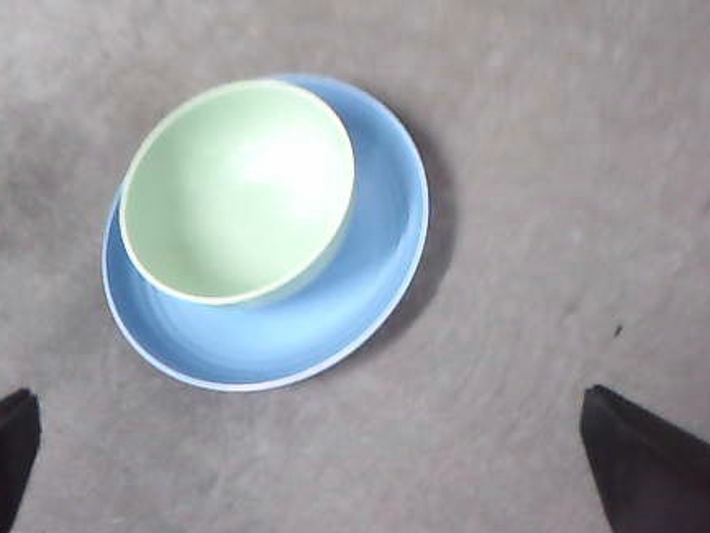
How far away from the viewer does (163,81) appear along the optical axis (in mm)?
517

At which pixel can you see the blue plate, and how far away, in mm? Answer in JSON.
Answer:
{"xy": [381, 238], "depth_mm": 421}

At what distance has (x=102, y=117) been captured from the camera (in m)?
0.52

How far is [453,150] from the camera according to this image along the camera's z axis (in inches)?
17.34

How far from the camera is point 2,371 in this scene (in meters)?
0.45

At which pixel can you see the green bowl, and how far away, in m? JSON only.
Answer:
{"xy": [240, 191], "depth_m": 0.445}

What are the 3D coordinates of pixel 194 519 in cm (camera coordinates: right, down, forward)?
(-8.4, 13.2, 38.9)

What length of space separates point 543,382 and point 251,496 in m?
0.16

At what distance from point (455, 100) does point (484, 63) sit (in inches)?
1.24

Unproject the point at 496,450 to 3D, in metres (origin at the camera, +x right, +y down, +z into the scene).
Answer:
(0.068, 0.089, 0.370)

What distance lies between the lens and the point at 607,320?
38.2cm

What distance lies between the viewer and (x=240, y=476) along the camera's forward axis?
0.39 m

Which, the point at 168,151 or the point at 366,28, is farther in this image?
the point at 366,28

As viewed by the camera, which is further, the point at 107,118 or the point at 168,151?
the point at 107,118

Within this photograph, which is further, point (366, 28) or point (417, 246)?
point (366, 28)

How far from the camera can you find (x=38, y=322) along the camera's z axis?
45.9 centimetres

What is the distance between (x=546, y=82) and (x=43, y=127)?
1.151ft

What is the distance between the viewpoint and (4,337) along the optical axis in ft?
1.51

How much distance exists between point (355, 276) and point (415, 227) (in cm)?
4.4
